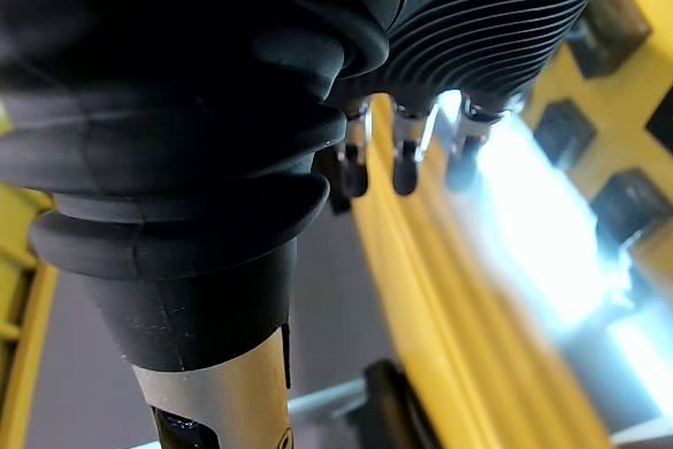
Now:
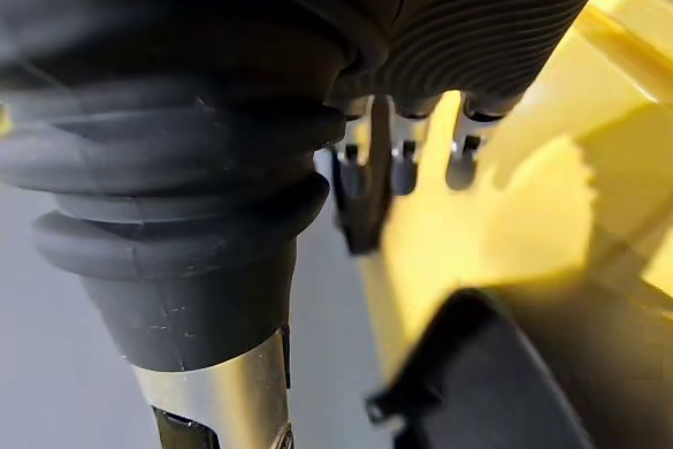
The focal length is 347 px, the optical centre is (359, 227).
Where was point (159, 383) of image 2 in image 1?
on the gripper
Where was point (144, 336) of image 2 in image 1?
on the gripper
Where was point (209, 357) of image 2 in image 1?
on the gripper
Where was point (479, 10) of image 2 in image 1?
on the gripper
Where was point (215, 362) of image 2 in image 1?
on the gripper
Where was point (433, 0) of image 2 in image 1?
on the gripper
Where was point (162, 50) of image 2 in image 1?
on the gripper
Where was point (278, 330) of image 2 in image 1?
on the gripper
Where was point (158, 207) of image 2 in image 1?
on the gripper
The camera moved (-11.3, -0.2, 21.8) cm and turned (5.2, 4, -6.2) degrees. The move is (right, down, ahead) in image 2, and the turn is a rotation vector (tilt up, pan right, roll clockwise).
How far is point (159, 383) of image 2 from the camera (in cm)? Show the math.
Same point in image 1: it moves with the camera, so can't triangulate
Depth ≈ 7.6 cm
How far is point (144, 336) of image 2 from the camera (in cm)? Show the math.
Same point in image 1: it moves with the camera, so can't triangulate
Depth ≈ 6.9 cm
